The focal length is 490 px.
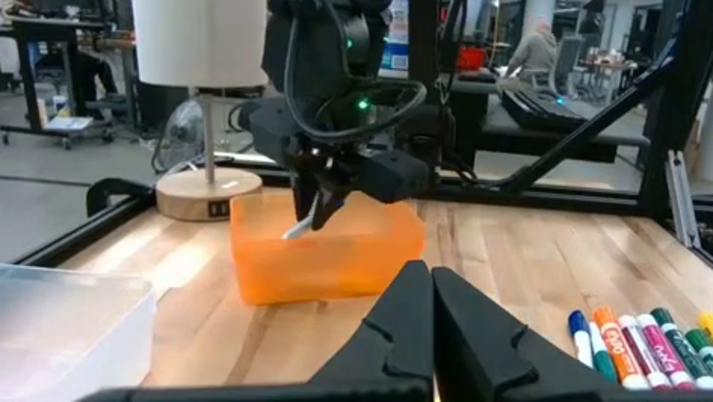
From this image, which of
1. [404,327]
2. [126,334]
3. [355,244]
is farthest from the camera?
[355,244]

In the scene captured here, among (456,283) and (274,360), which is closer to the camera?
(456,283)

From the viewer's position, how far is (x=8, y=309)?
378 mm

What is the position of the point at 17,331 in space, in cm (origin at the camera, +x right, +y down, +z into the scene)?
(-24.2, 9.4, 36.5)

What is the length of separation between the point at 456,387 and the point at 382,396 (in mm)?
48

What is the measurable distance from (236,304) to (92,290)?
0.11m

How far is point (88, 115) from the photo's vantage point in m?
3.48

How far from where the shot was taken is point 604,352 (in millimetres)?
338

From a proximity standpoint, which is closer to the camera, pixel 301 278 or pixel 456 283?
pixel 456 283

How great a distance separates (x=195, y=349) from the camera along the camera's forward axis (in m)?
0.35

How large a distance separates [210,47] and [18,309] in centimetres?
28.5

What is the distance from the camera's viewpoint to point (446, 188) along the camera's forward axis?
0.68 metres

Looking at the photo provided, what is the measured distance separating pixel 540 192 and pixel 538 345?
2.148 ft

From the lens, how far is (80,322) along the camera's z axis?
1.197 feet

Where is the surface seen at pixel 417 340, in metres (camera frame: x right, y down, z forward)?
(0.009, 0.020, 0.070)

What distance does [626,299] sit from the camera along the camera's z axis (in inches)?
17.21

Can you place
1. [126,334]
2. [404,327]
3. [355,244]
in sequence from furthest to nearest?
[355,244], [126,334], [404,327]

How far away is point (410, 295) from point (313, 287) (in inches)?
13.60

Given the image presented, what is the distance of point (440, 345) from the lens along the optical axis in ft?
0.28

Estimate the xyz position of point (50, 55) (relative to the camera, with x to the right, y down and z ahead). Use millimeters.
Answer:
(-1976, -945, 3289)

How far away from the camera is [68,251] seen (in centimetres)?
47.8

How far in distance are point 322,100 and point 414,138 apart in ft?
1.08
